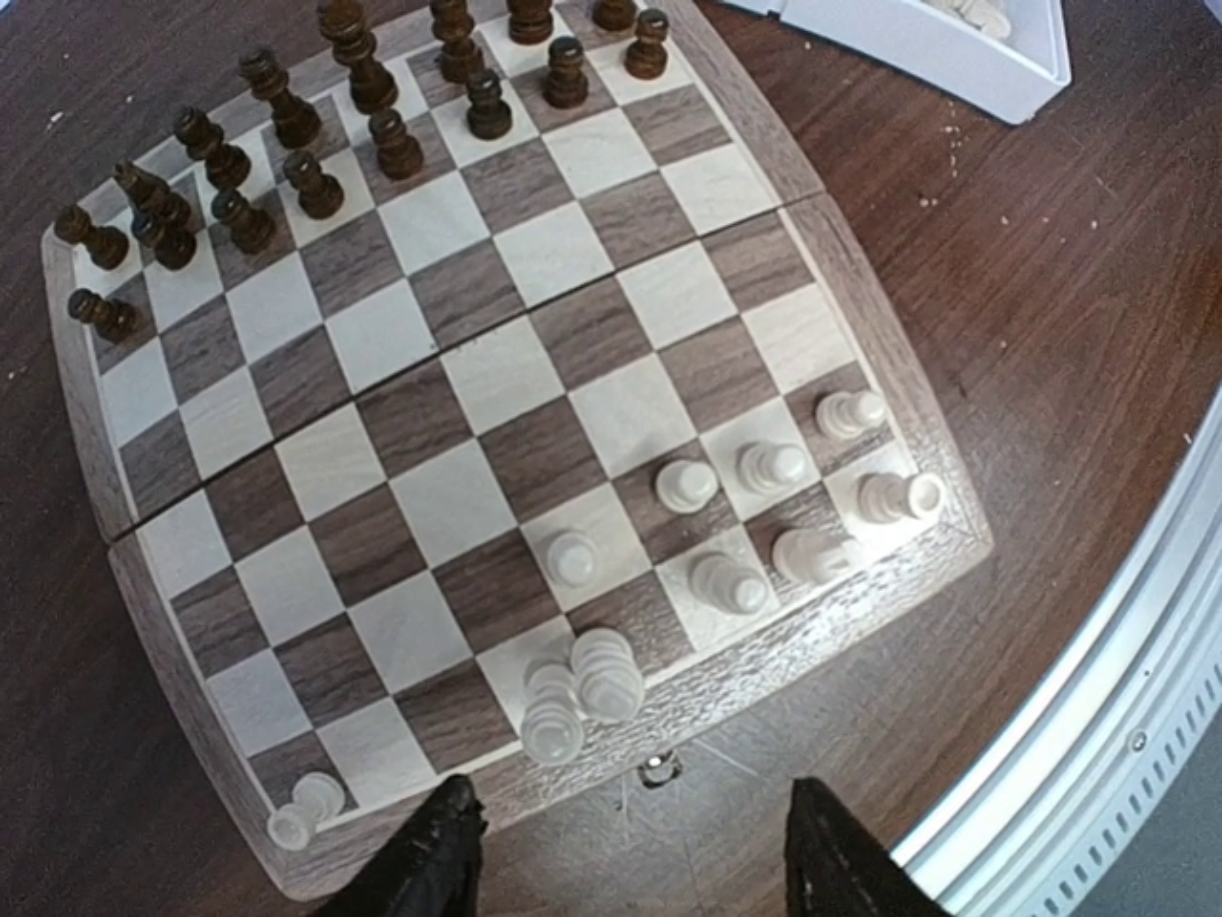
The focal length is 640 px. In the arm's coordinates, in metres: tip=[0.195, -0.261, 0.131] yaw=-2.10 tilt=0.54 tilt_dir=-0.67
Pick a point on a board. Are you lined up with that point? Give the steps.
Board: at (346, 428)
Where the gripper would land: (618, 723)
Gap right in the picture ≈ -0.084 m
Gap up in the picture ≈ 0.077 m
Picture right, in the arm's axes = (cos(yaw), sin(yaw)) = (cos(-2.10), sin(-2.10)) = (-0.505, -0.863)
Picture up, in the arm's axes = (-sin(yaw), cos(yaw)) = (0.863, -0.505)
Move = gap right × picture right + gap up × picture up = -0.084 × (-0.505, -0.863) + 0.077 × (0.863, -0.505) = (0.109, 0.034) m
Goal = tip + move = (0.195, -0.261) + (0.109, 0.034) = (0.304, -0.227) m
Length of the move = √(0.109² + 0.034²) = 0.114 m
Lined up (within 0.02 m)? 0.114 ≥ 0.02, so no
